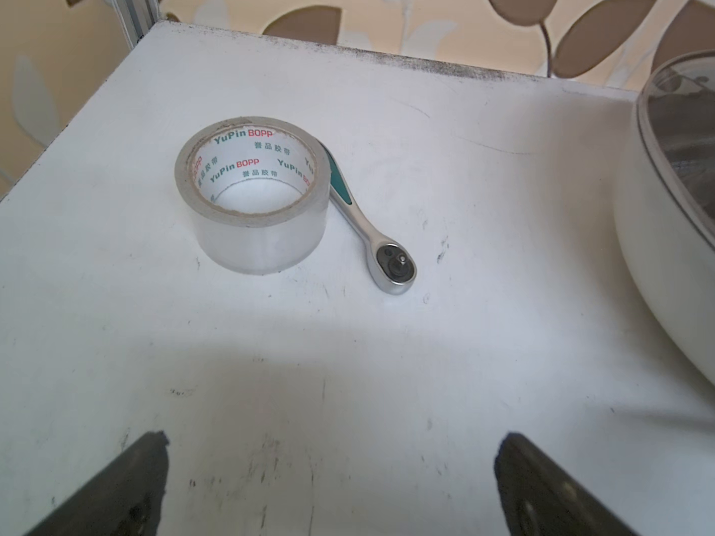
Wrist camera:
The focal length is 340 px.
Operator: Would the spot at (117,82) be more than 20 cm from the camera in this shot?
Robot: yes
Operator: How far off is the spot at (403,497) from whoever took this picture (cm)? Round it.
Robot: 17 cm
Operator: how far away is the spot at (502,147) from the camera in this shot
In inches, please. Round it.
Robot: 13 in
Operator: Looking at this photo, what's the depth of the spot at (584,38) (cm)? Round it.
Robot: 41 cm
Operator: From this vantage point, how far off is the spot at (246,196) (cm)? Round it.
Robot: 25 cm
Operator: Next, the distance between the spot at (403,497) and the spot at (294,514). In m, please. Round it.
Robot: 0.05 m
